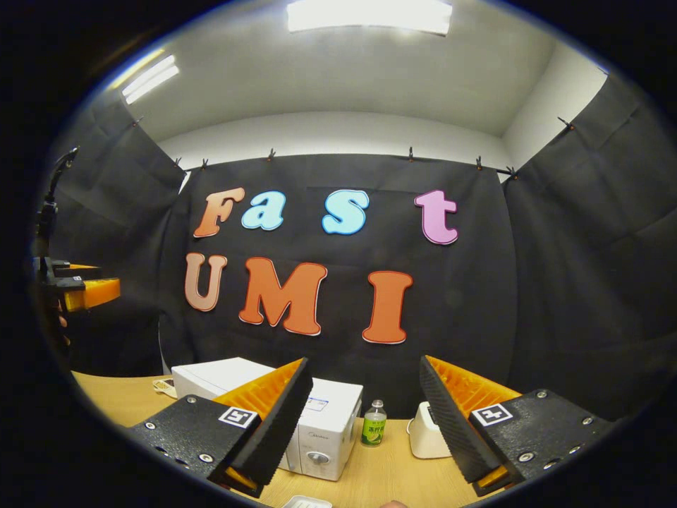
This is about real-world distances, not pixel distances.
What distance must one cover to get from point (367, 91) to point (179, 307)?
7.571 feet

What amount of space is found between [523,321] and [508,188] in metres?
0.758

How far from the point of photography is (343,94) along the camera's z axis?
1.582 meters

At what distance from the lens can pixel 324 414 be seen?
344 millimetres

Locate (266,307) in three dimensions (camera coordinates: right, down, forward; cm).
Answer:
(-29.3, 24.0, 85.2)

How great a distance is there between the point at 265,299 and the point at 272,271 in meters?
0.131

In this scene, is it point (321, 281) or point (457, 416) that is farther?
point (321, 281)

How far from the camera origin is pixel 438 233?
0.834m

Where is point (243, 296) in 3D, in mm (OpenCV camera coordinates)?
(-410, 201, 883)

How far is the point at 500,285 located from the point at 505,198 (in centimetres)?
53.5

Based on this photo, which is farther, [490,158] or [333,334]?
[490,158]

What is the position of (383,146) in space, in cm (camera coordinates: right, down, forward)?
(33.8, -98.3, 158.3)

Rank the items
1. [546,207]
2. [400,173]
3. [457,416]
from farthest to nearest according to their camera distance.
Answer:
[400,173], [546,207], [457,416]

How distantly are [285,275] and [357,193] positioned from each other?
0.501 metres

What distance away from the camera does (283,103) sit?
67.27 inches

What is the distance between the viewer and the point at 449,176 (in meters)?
0.921

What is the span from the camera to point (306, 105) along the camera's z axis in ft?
5.769

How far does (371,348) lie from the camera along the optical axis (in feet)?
2.444

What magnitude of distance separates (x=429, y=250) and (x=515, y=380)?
0.726 meters

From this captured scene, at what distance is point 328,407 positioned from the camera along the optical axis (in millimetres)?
382

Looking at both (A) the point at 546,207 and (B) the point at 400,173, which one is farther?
(B) the point at 400,173

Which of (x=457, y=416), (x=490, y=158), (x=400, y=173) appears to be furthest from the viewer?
(x=490, y=158)

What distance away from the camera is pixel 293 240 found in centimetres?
93.1
